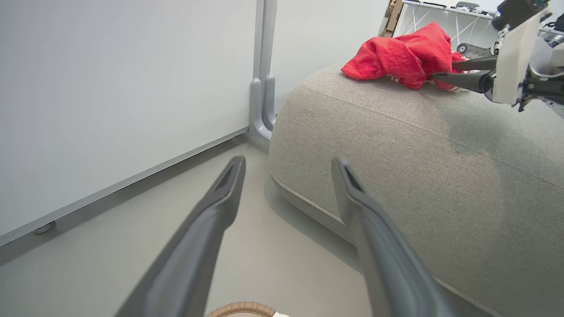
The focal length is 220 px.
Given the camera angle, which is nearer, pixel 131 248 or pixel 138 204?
pixel 131 248

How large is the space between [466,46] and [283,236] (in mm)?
3052

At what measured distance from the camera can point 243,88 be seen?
2.064ft

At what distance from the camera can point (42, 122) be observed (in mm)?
312

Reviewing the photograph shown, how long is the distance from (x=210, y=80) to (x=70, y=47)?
0.871ft

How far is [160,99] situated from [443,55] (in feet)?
1.698

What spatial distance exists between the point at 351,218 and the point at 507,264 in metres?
0.353

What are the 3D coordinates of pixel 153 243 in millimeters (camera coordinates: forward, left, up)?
(439, 268, -191)

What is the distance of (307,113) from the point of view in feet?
1.249

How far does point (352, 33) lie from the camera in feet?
3.181

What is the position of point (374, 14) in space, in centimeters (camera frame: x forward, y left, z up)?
(106.1, -46.3, 69.0)

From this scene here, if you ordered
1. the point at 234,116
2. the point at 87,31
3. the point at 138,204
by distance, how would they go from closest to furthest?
the point at 87,31, the point at 138,204, the point at 234,116

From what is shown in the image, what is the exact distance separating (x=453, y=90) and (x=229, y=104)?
1.673 ft

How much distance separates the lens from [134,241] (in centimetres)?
43.6

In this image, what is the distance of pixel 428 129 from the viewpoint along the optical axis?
302 mm

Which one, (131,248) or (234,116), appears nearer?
(131,248)

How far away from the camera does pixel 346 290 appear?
421 mm

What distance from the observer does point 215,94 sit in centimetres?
55.9

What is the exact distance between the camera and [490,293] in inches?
11.55

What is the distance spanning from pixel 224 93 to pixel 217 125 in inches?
3.70

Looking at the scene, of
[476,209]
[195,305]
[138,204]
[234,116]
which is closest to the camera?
[195,305]

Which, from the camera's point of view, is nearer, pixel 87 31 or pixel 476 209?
pixel 476 209

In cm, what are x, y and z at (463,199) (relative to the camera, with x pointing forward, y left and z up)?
(27.9, -24.1, -6.4)
